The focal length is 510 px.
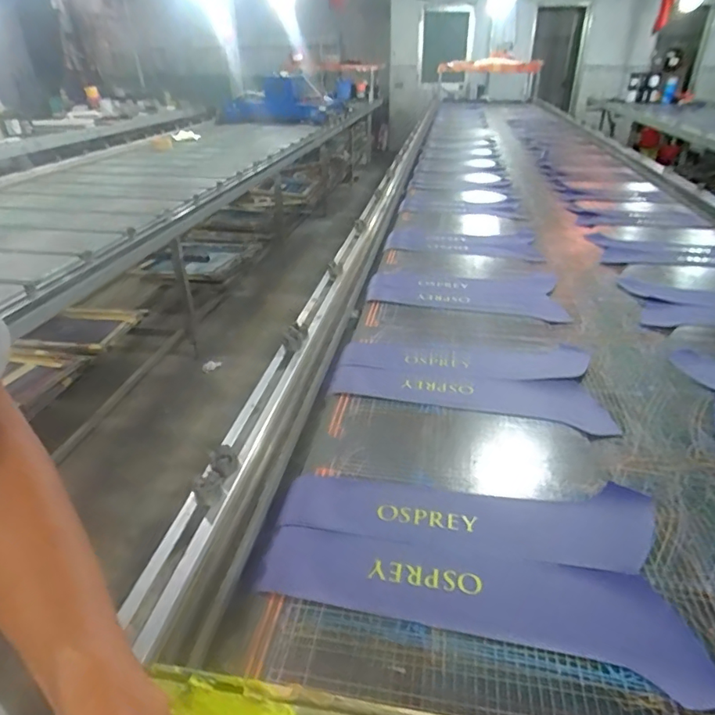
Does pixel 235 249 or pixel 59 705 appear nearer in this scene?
pixel 59 705

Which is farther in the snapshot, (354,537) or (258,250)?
(258,250)

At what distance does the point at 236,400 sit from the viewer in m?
2.334

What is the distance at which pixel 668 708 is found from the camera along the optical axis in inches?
18.21

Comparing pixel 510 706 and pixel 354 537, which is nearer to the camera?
pixel 510 706

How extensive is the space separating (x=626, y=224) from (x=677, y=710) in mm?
1499

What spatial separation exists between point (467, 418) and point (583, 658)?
1.242ft

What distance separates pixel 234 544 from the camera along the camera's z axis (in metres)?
0.617

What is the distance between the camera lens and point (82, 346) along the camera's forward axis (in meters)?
1.976

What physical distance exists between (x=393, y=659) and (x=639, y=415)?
0.565m

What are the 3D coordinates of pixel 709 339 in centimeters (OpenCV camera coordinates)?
(70.6, -3.5, 102.5)

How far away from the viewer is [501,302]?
1.165 metres

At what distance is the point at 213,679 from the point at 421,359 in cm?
63.9

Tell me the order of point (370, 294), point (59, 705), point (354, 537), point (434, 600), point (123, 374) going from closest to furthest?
point (59, 705) < point (434, 600) < point (354, 537) < point (370, 294) < point (123, 374)

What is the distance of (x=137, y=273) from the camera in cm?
262.4

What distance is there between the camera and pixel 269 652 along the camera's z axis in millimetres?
513

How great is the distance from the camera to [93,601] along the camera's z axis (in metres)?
0.340

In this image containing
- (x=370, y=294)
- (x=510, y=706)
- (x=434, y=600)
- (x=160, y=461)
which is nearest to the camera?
(x=510, y=706)

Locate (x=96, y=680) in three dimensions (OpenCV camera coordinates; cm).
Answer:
(-16.0, 19.8, 31.3)

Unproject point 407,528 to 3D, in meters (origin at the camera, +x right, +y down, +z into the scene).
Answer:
(0.063, 0.215, 0.644)

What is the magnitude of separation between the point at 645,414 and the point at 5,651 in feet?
3.119

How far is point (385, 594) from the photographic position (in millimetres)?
566

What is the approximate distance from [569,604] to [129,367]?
6.955 ft
